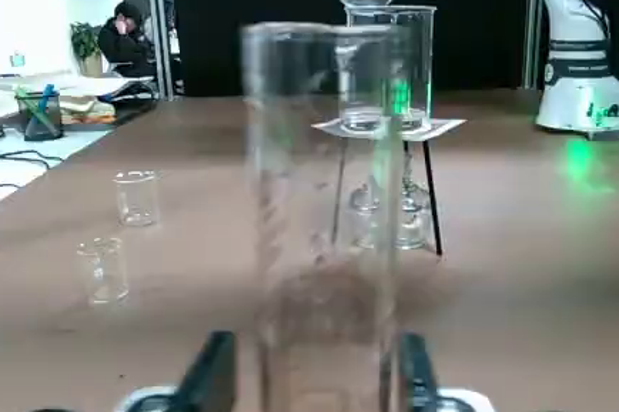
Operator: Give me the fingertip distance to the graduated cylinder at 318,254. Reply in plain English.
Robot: The distance separating the graduated cylinder at 318,254 from the fingertips is 50 mm.
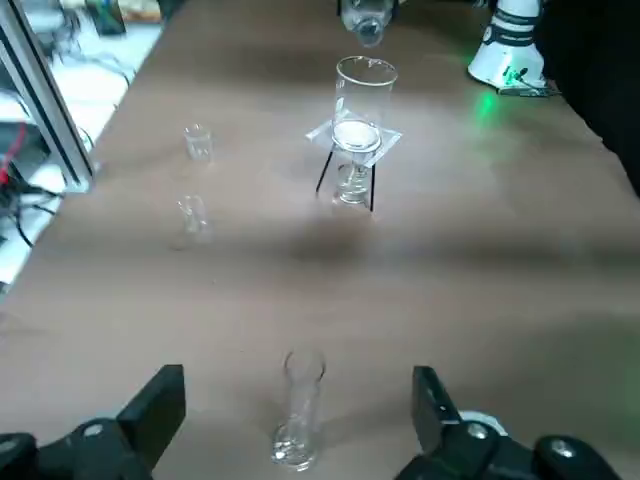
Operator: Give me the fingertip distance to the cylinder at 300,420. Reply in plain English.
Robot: The distance separating the cylinder at 300,420 from the fingertips is 358 mm.
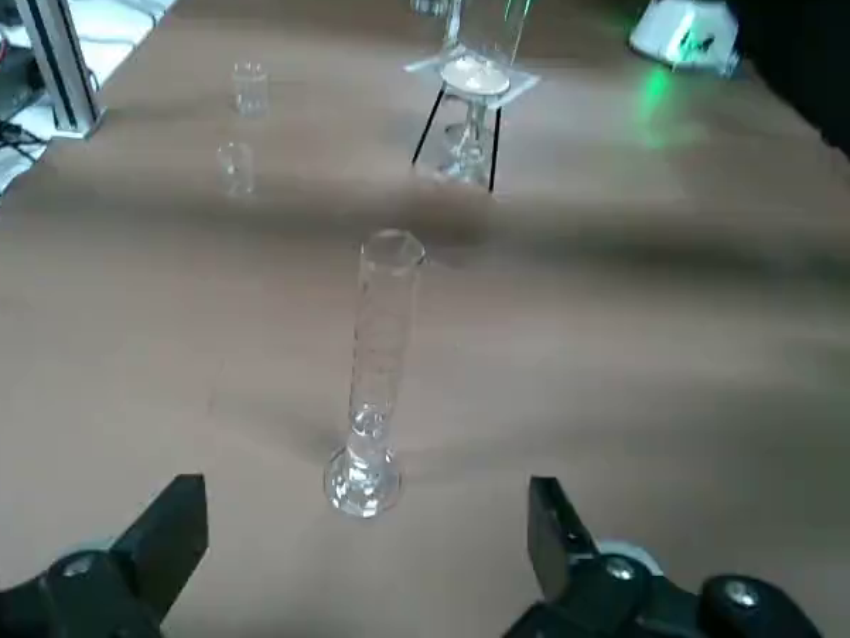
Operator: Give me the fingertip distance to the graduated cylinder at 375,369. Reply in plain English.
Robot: The distance separating the graduated cylinder at 375,369 from the fingertips is 172 mm.
